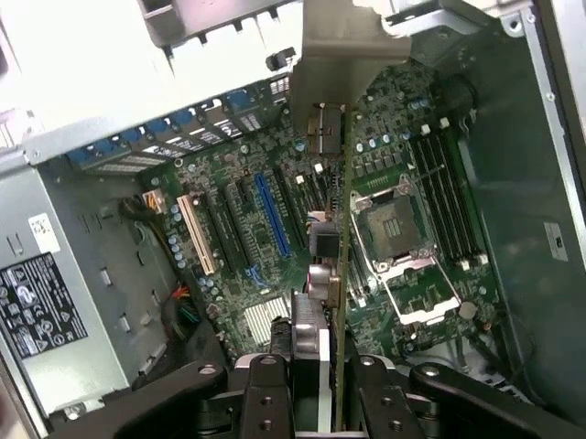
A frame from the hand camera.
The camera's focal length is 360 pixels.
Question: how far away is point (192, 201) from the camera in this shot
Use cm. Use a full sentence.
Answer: From the lens, point (192, 201) is about 37.8 cm away.

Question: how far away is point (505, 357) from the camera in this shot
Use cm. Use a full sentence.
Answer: From the lens, point (505, 357) is about 41.3 cm away.

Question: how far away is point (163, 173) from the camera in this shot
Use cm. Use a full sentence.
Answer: From the lens, point (163, 173) is about 37.8 cm away.

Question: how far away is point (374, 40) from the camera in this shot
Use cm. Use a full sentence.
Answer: From the lens, point (374, 40) is about 8.2 cm away.

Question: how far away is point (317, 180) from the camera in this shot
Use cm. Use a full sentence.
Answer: From the lens, point (317, 180) is about 37.5 cm away.

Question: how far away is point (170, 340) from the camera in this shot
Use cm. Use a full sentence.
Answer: From the lens, point (170, 340) is about 32.6 cm away.

